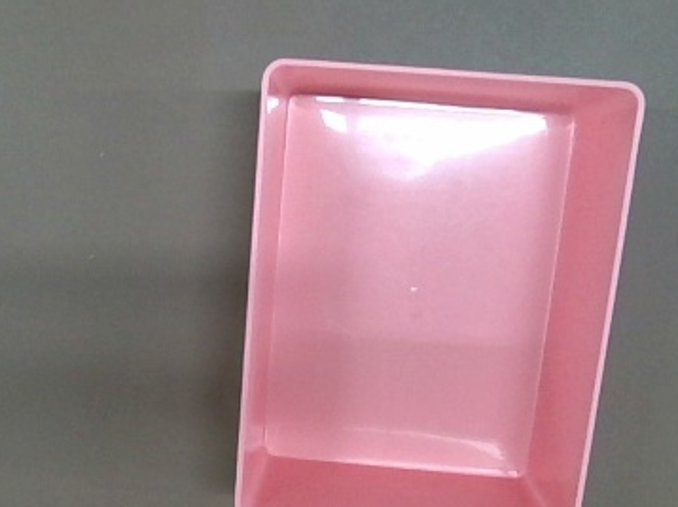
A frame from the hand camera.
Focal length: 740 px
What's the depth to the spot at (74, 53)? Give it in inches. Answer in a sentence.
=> The camera sees the spot at (74, 53) at a depth of 22.4 in.
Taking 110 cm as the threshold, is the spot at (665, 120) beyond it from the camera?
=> no
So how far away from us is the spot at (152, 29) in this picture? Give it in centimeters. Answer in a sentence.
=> Seen from the camera, the spot at (152, 29) lies at a depth of 56.6 cm.
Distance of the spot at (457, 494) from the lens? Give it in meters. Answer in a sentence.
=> Seen from the camera, the spot at (457, 494) lies at a depth of 0.576 m.
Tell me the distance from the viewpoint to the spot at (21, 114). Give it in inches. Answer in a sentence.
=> The range from the camera to the spot at (21, 114) is 22.6 in.
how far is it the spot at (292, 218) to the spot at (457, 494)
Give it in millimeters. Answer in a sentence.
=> distance from the spot at (292, 218) to the spot at (457, 494) is roughly 255 mm
